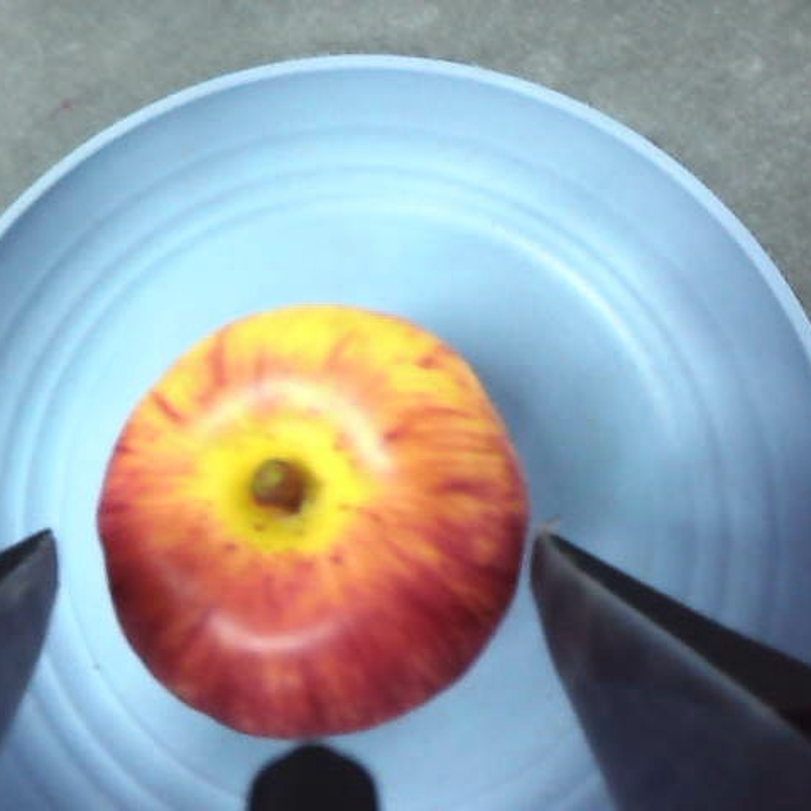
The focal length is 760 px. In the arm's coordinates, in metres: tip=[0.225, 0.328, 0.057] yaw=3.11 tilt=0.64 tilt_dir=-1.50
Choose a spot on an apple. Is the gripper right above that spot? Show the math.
Apple: pixel (315, 516)
Where the gripper would land: (301, 550)
Gap right in the image ≈ 0.004 m
Gap up in the image ≈ 0.003 m
Image right, in the arm's axes = (cos(yaw), sin(yaw)) = (cos(3.11), sin(3.11)) = (-1.000, 0.032)
Image up, in the arm's axes = (-sin(yaw), cos(yaw)) = (-0.032, -1.000)
Move = gap right * image right + gap up * image up = 0.004 * (-1.000, 0.032) + 0.003 * (-0.032, -1.000) = (-0.004, -0.003) m
New position = tip + move = (0.225, 0.328) + (-0.004, -0.003) = (0.221, 0.325) m
Length of the move = sqrt((-0.004)^2 + (-0.003)^2) = 0.005 m
Lined up (within 0.02 m)? 0.005 < 0.02, so yes
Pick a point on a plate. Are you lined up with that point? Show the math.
Plate: pixel (629, 288)
Where the gripper would land: (301, 550)
Gap right in the image ≈ 0.073 m
Gap up in the image ≈ 0.063 m
Image right, in the arm's axes = (cos(yaw), sin(yaw)) = (cos(3.11), sin(3.11)) = (-1.000, 0.032)
Image up, in the arm's axes = (-sin(yaw), cos(yaw)) = (-0.032, -1.000)
Move = gap right * image right + gap up * image up = 0.073 * (-1.000, 0.032) + 0.063 * (-0.032, -1.000) = (-0.075, -0.061) m
New position = tip + move = (0.225, 0.328) + (-0.075, -0.061) = (0.150, 0.267) m
Length of the move = sqrt((-0.075)^2 + (-0.061)^2) = 0.097 m
Lined up (within 0.02 m)? 0.097 >= 0.02, so no
